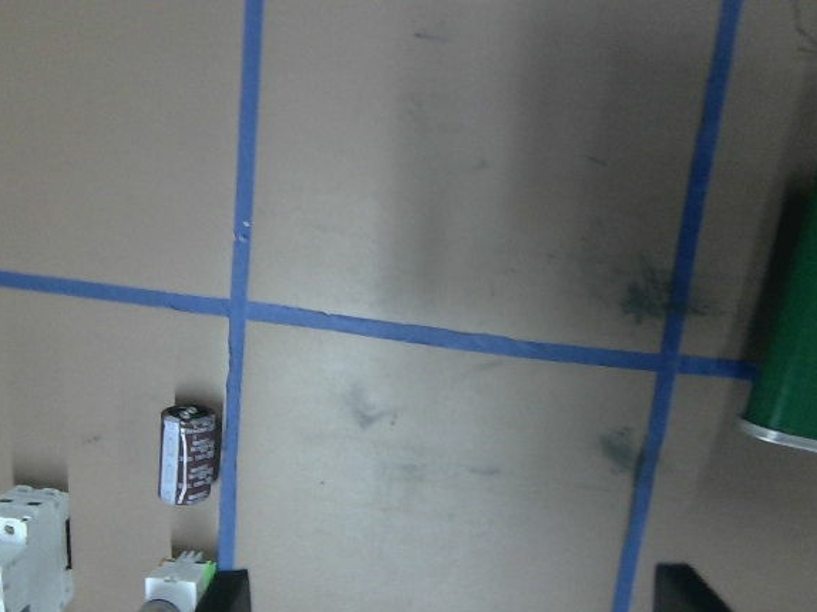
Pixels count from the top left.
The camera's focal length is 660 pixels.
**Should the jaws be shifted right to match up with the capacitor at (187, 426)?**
no

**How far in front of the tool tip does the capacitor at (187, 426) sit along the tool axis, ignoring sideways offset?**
about 21.1 cm

